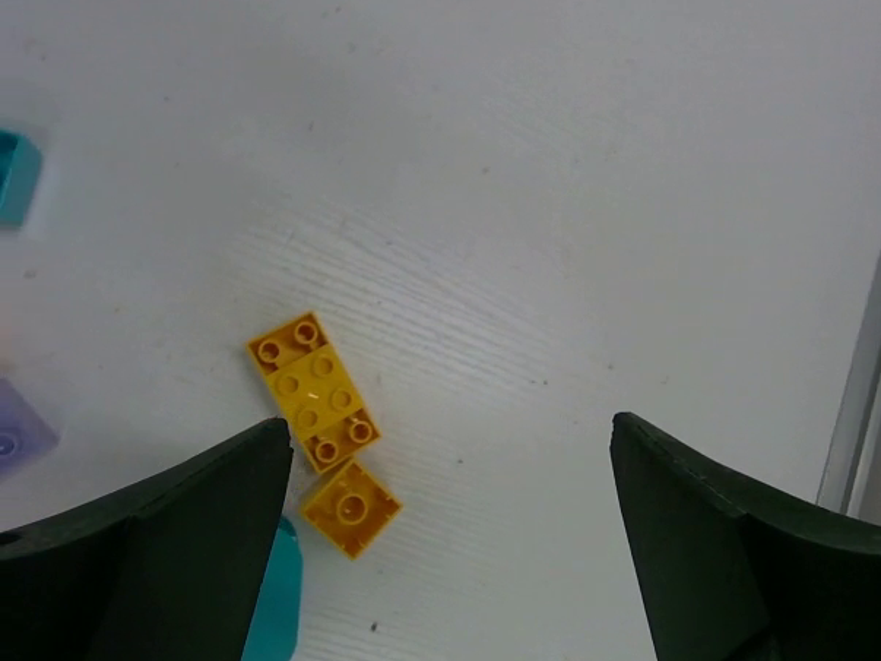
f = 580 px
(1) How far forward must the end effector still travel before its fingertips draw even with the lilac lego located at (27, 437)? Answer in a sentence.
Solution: Projected onto the approach axis, the distance from the fingertips to the lilac lego located at (27, 437) comes to 1.2 inches.
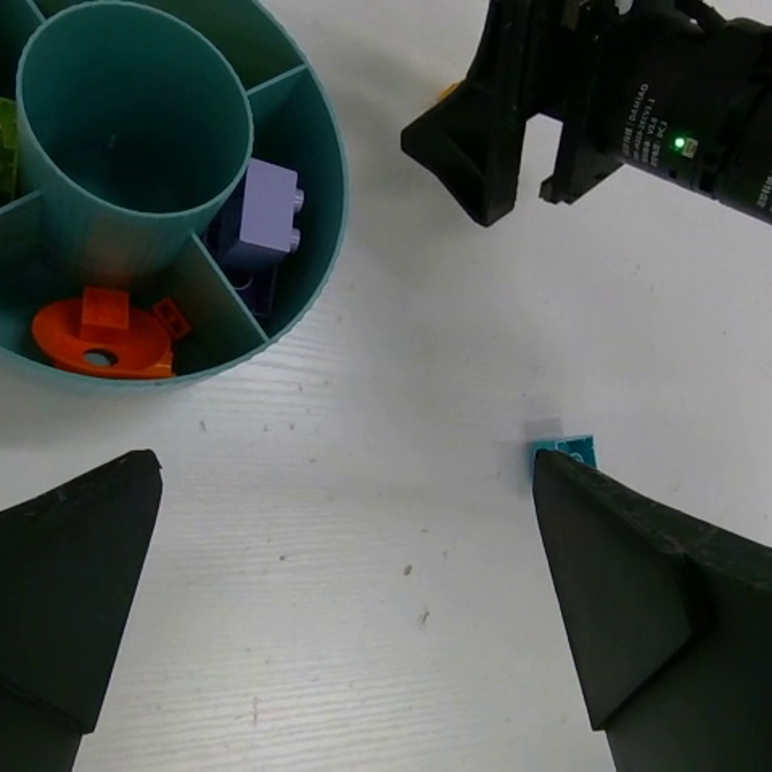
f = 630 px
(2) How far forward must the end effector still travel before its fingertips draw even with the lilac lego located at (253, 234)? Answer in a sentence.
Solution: Projected onto the approach axis, the distance from the fingertips to the lilac lego located at (253, 234) comes to 4.1 inches.
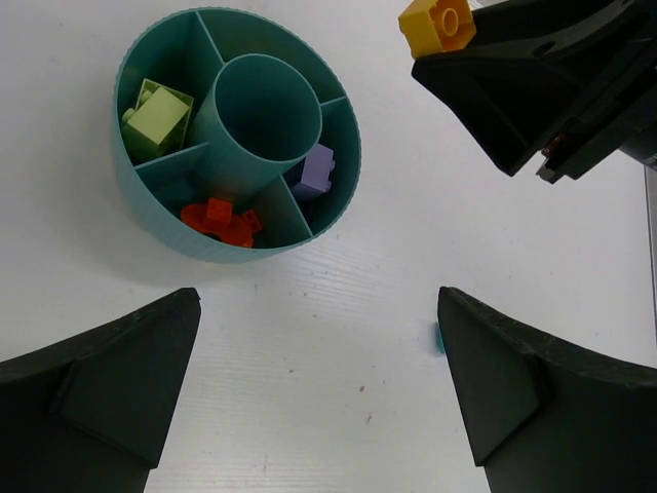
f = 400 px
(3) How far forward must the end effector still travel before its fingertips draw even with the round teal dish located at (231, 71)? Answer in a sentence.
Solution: Projected onto the approach axis, the distance from the fingertips to the round teal dish located at (231, 71) comes to 5.1 inches.
